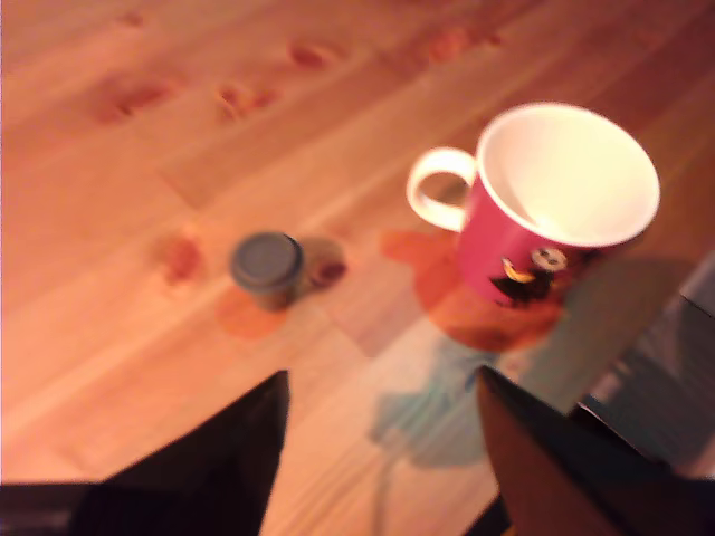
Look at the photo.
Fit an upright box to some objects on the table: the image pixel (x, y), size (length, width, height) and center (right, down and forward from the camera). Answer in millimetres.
1. small jar with lid: [268, 266], [34, 32, 41], [-45, 6, 262] mm
2. pink mug: [558, 187], [95, 81, 81], [89, -30, 269] mm

